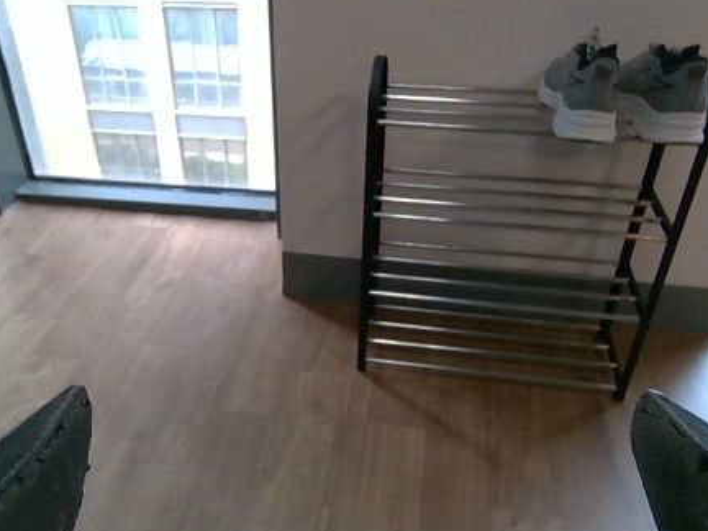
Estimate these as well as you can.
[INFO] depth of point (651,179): 117 cm
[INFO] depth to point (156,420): 108 cm
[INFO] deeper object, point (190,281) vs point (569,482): point (190,281)
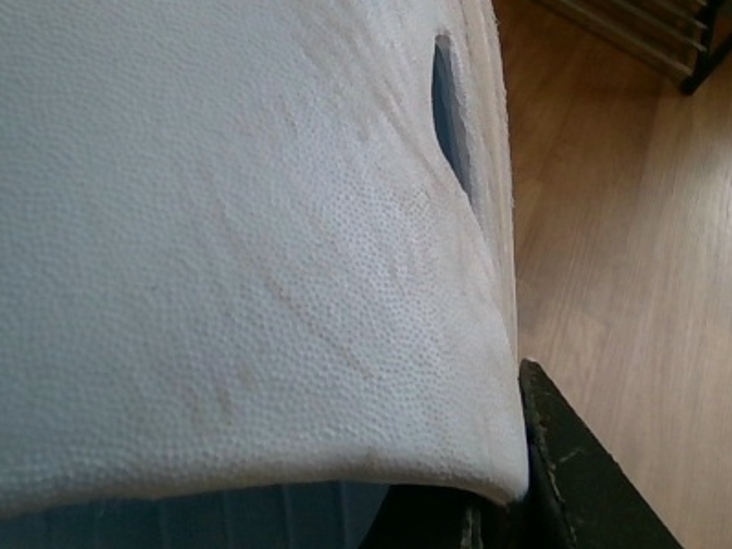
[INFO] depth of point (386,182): 7 cm
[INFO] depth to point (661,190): 76 cm
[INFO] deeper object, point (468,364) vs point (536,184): point (536,184)
